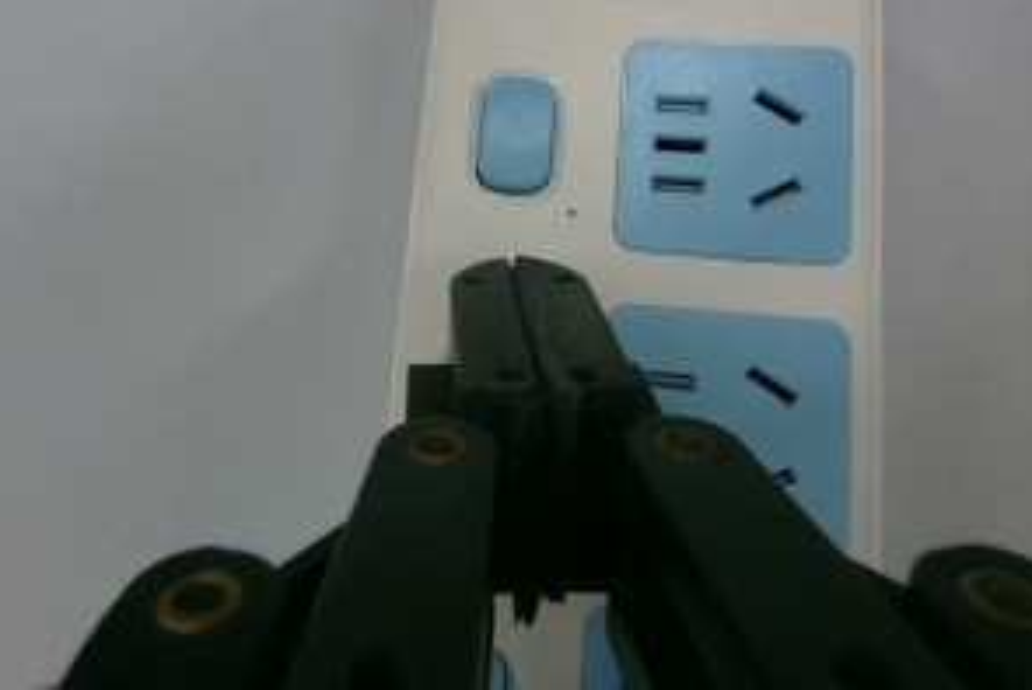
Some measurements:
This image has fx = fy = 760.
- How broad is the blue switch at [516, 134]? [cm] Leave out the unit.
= 1.2
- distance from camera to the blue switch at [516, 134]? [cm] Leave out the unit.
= 12.1
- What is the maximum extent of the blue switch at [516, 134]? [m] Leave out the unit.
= 0.019
